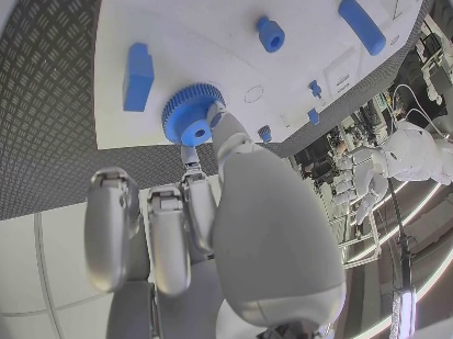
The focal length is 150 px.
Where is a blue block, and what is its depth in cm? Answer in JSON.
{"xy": [138, 77], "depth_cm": 5.4}
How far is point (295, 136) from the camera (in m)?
0.41
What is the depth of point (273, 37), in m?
0.06
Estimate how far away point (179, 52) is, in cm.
7.6
